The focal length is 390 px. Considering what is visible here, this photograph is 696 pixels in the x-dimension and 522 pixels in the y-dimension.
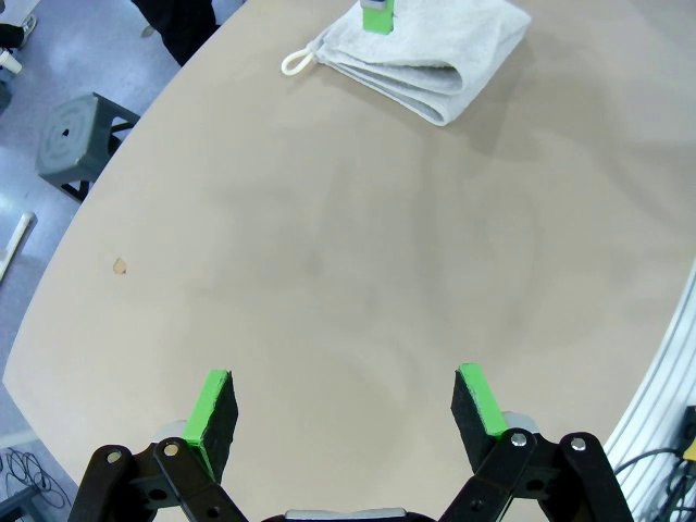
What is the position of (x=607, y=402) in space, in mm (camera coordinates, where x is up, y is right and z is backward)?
(-127, 245, -299)

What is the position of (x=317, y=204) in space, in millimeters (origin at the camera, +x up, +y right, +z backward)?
(56, -27, -352)

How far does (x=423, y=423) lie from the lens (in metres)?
0.316

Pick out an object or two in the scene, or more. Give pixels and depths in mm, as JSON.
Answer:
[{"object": "cream towel", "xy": [430, 54], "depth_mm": 338}, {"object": "grey stool", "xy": [72, 141], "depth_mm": 951}]

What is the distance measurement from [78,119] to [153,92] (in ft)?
1.623

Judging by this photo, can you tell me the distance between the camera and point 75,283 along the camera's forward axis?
0.368 metres

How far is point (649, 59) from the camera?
34.1cm

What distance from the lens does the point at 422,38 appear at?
1.134 ft

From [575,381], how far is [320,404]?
23.2 cm

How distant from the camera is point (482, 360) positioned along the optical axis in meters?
0.319

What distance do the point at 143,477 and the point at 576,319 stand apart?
1.146ft

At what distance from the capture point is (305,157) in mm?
360

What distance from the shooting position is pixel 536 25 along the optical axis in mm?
360

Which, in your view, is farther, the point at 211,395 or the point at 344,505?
the point at 344,505

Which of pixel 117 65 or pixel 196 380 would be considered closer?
pixel 196 380

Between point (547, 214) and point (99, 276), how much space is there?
455 millimetres

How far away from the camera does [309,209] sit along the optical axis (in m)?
0.352

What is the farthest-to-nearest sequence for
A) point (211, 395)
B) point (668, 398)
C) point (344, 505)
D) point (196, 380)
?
point (668, 398) → point (196, 380) → point (344, 505) → point (211, 395)
